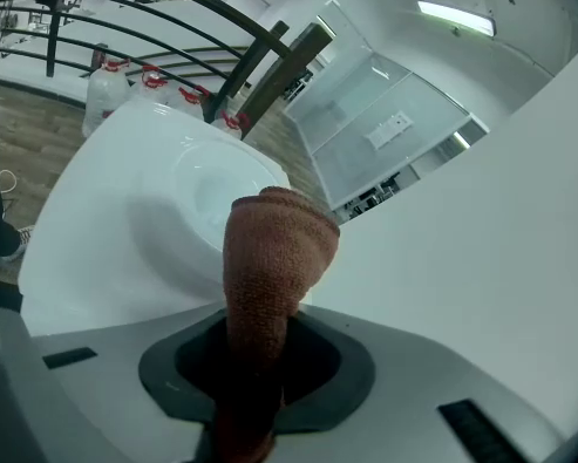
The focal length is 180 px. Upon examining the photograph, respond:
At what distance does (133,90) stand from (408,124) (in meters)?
3.006

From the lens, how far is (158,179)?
11.5 centimetres

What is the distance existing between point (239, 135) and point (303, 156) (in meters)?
2.125

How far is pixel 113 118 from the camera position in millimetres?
103

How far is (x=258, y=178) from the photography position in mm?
207

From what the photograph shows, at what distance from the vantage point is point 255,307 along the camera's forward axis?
78mm

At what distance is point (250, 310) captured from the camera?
78 mm

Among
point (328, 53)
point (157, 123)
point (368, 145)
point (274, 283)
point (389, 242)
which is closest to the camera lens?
point (274, 283)

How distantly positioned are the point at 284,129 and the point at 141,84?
9.287ft

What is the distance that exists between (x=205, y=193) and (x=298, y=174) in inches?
96.31

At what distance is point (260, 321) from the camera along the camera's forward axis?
78 mm

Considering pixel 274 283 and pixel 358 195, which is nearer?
pixel 274 283

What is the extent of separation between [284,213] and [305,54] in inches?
53.71

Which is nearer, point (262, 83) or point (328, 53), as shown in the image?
point (262, 83)

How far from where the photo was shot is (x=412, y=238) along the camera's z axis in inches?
11.19

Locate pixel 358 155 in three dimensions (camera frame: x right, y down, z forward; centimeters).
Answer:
(109.9, -114.9, 255.1)

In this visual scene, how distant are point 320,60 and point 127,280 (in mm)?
4803

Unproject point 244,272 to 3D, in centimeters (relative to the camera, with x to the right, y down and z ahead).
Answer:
(-2.0, 1.9, 7.7)

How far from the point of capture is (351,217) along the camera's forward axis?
304.7cm

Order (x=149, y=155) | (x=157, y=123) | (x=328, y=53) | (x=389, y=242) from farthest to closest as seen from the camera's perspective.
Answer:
(x=328, y=53), (x=389, y=242), (x=157, y=123), (x=149, y=155)

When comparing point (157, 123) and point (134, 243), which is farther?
point (157, 123)

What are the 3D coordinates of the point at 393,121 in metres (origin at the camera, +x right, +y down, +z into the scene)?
(1.595, -1.558, 2.183)

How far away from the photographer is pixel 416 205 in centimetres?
28.7
